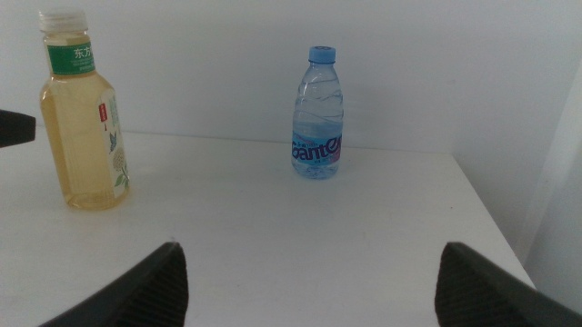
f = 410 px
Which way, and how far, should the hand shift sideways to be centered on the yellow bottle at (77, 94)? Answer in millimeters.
Left by 210 millimeters

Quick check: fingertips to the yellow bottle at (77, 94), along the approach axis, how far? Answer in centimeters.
29.0 centimeters

